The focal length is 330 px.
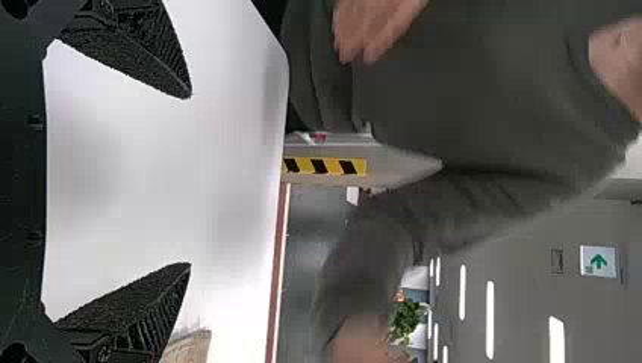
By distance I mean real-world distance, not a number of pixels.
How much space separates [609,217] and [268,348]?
3.04m

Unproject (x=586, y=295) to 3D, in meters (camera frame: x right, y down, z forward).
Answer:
(2.391, 1.042, 2.923)

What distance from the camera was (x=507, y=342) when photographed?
484.6 cm

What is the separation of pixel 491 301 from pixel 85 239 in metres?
6.68

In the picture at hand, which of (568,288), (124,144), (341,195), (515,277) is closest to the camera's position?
(124,144)

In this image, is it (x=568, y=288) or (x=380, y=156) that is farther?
(x=568, y=288)

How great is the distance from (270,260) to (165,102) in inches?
12.71

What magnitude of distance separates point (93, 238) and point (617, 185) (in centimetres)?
249.5

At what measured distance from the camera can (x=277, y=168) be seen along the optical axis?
0.56m

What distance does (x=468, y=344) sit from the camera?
722.2 centimetres

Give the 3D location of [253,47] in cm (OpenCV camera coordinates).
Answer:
(-9.6, -18.8, 46.2)

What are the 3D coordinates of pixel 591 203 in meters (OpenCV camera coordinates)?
(2.412, 0.208, 2.899)

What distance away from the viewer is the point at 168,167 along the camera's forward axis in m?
0.31

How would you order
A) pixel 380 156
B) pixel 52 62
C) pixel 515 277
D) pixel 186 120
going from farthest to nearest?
pixel 515 277 > pixel 380 156 > pixel 186 120 > pixel 52 62

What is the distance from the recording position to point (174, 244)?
0.32 m

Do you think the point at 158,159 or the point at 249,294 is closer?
the point at 158,159

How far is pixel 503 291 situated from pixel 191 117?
5969mm

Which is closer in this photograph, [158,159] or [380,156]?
[158,159]

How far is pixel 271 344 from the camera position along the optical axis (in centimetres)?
285.1

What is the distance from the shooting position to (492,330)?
18.419 feet

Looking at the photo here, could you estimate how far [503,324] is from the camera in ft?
16.67

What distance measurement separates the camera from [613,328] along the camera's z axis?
256.3 centimetres

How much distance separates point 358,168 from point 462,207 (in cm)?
149.3
